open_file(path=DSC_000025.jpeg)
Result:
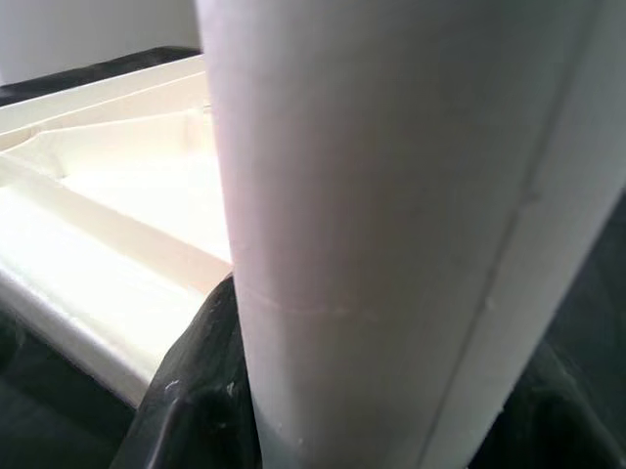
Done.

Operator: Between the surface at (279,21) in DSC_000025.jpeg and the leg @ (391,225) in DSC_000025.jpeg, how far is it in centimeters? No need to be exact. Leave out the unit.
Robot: 3
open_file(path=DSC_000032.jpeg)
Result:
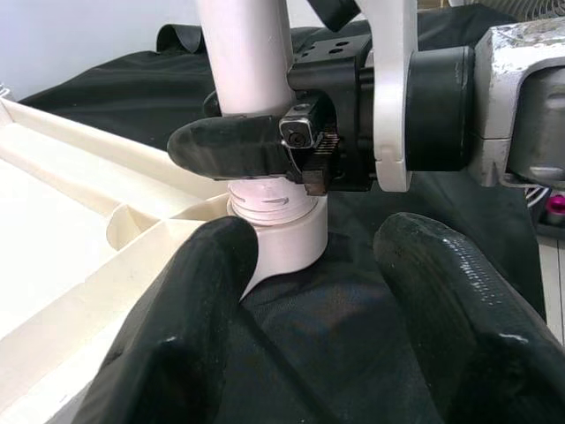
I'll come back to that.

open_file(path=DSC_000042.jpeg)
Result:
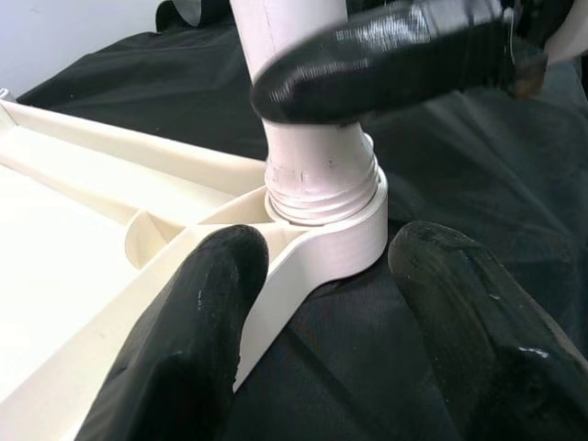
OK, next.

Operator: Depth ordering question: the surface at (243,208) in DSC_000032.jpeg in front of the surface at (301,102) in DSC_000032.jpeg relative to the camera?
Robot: No
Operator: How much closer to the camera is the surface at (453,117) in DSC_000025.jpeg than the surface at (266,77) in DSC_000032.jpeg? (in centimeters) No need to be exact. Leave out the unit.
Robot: 10
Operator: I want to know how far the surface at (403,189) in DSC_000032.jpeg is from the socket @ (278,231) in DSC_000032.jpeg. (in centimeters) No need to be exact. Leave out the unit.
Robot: 7
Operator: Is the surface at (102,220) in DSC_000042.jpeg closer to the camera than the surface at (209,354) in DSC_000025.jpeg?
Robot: No
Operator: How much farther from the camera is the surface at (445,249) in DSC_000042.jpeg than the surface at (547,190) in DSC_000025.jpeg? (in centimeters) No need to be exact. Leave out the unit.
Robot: 3
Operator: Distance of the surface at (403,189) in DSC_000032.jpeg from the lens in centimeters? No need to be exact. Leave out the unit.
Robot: 14
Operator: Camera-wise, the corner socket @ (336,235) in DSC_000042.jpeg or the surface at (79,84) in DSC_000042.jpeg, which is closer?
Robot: corner socket @ (336,235) in DSC_000042.jpeg
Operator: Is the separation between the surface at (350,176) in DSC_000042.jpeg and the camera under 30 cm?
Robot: Yes
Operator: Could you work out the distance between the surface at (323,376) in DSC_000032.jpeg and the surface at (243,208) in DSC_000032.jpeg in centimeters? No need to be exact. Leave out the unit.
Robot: 9
